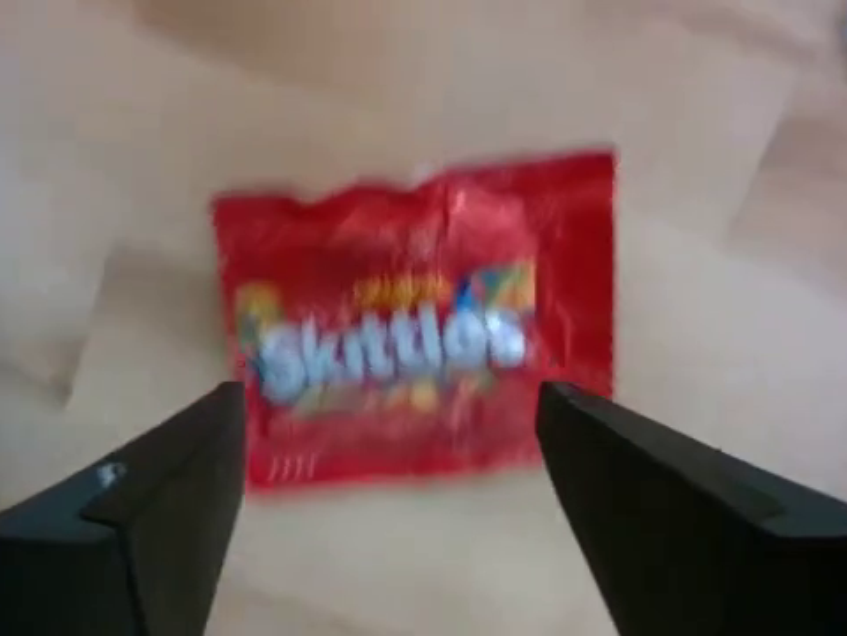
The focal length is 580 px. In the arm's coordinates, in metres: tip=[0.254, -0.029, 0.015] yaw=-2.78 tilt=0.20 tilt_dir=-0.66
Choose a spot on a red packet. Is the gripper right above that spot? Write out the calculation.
Red packet: pixel (419, 297)
Spot straight below the gripper: (411, 376)
Error right in the picture ≈ 0.001 m
Error up in the picture ≈ 0.019 m
Picture right, in the arm's axes = (cos(yaw), sin(yaw)) = (cos(-2.78), sin(-2.78)) = (-0.935, -0.354)
Picture up, in the arm's axes = (-sin(yaw), cos(yaw)) = (0.354, -0.935)
Move = error right · picture right + error up · picture up = 0.001 · (-0.935, -0.354) + 0.019 · (0.354, -0.935) = (0.006, -0.018) m
Target = tip + move = (0.254, -0.029) + (0.006, -0.018) = (0.260, -0.047) m
Length of the move = √(0.006² + (-0.018)²) = 0.019 m
Lined up (within 0.02 m)? 0.019 < 0.02, so yes
